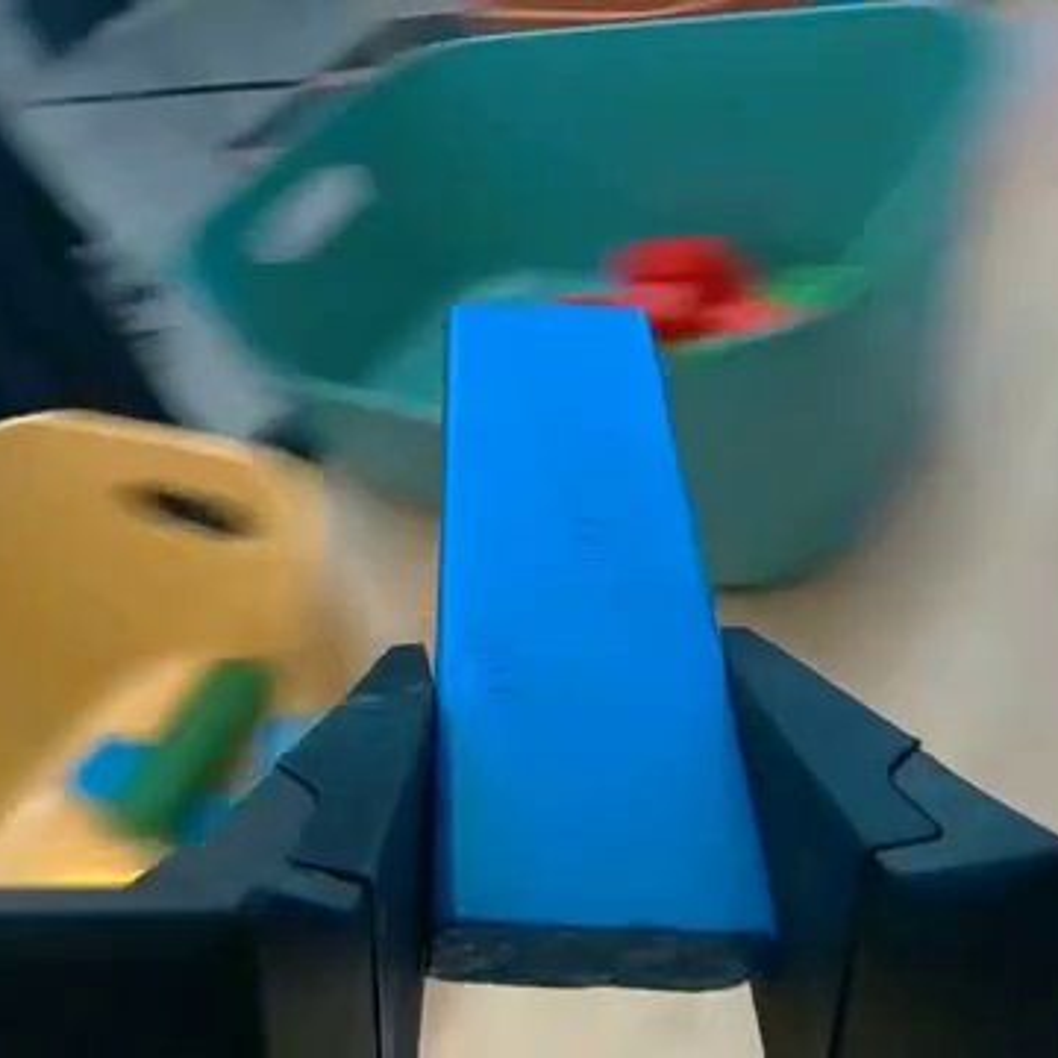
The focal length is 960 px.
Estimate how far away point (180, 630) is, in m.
0.355
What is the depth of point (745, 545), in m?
0.296
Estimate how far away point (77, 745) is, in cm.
36.6
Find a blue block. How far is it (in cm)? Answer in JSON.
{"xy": [601, 871], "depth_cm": 7.8}
